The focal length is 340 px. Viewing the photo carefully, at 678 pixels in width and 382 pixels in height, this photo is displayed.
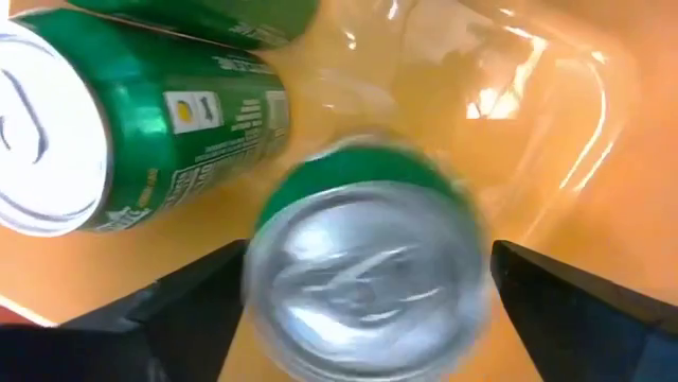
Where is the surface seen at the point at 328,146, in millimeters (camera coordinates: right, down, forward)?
(-7, -26, 192)

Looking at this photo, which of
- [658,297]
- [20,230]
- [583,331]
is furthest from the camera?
[658,297]

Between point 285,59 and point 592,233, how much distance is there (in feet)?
0.586

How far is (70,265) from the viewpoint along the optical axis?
0.124 metres

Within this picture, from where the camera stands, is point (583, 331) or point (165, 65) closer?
point (583, 331)

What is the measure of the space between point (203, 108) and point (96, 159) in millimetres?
35

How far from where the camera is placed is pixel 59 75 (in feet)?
0.259

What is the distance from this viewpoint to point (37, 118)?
83 mm

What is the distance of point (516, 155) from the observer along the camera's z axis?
0.575 feet

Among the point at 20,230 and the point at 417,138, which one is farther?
the point at 417,138

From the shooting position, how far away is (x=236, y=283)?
0.305 feet

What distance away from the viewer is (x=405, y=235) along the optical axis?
85 millimetres

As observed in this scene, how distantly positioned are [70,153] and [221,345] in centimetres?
6.1

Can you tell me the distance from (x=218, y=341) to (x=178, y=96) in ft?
0.223

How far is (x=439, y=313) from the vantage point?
9.0 centimetres

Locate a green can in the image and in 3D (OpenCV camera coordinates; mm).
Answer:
(369,270), at (7, 19, 88)

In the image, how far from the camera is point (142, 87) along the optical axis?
8.9 cm

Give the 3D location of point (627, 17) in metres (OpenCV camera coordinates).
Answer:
(0.115, -0.071, 0.136)
